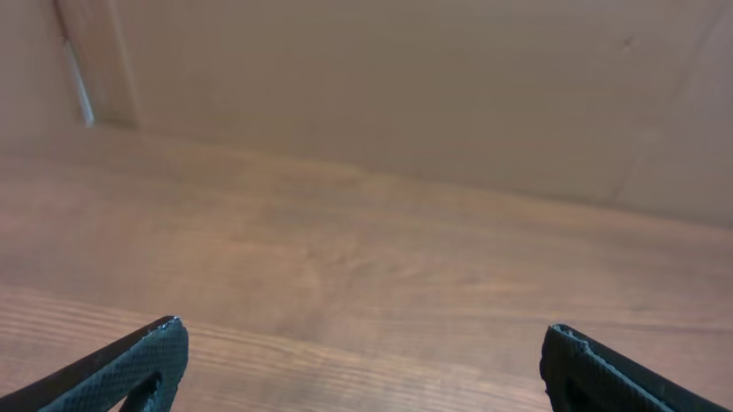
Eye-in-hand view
- Which one is more distant from the lens: the spot at pixel column 639, row 375 or the spot at pixel column 401, row 334?
- The spot at pixel column 401, row 334
- How much distance lies between the spot at pixel column 236, row 235 and the spot at pixel column 204, row 323, point to point? A rough figure will do. Don't use digits.
- Five inches
- Is the spot at pixel column 585, row 272 in front of the spot at pixel column 204, row 323, as seen from the camera? Answer yes or no.
- No
